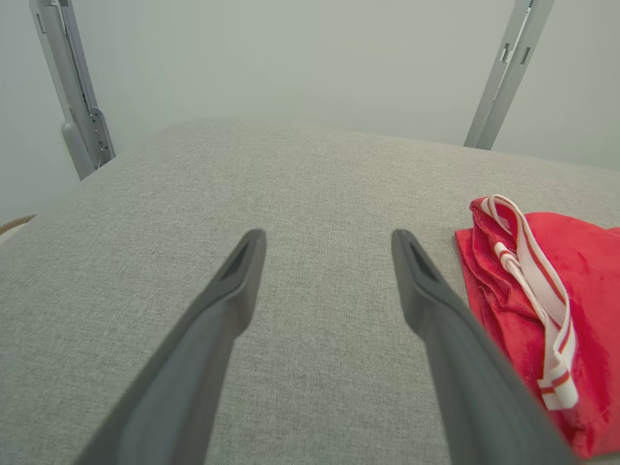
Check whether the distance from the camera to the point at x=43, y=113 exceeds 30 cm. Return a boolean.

True

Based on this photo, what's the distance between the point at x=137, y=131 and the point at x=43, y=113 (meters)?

0.232 m

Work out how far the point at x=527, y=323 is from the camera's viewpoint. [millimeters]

202 mm

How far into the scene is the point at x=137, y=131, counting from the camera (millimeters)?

850 mm

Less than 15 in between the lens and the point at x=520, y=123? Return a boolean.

False

